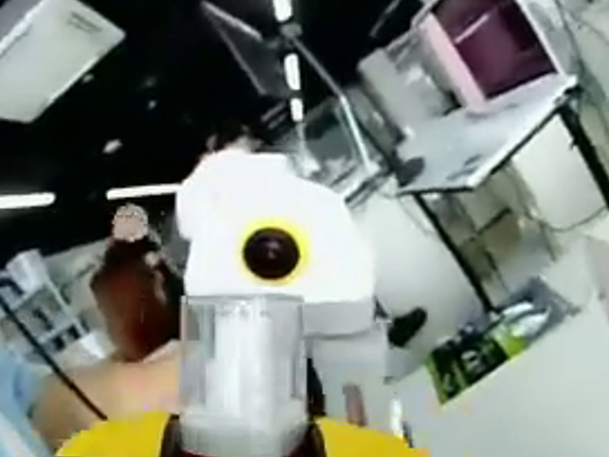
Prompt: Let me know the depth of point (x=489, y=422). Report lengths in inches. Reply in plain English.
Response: Depth: 13.7 inches.

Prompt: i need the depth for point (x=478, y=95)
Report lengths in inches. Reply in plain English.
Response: Roughly 34.2 inches.

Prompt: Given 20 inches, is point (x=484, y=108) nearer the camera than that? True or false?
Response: False

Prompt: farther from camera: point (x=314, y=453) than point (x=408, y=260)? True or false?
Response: False

